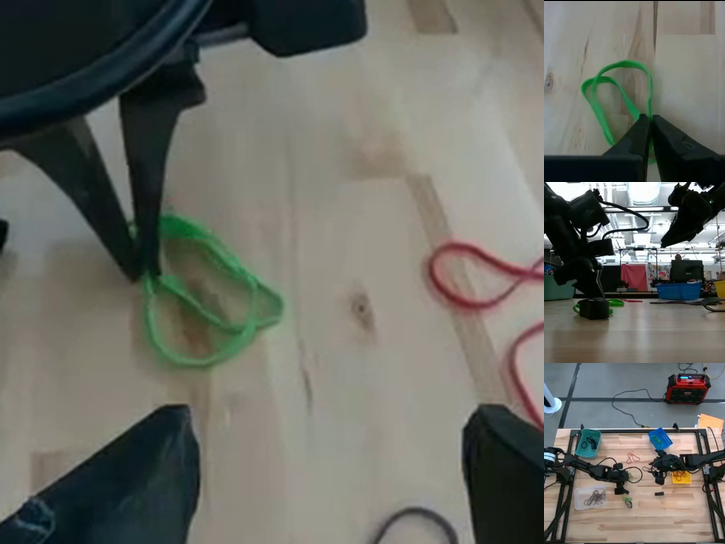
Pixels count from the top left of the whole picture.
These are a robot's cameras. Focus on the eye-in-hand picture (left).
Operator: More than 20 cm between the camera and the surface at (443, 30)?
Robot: yes
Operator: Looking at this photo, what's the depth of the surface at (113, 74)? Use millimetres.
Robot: 141 mm
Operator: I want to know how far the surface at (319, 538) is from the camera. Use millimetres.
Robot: 242 mm
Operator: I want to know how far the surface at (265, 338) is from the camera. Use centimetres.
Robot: 28.5 cm
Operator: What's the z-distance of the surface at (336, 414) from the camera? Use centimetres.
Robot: 26.9 cm
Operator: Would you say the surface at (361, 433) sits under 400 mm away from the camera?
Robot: yes
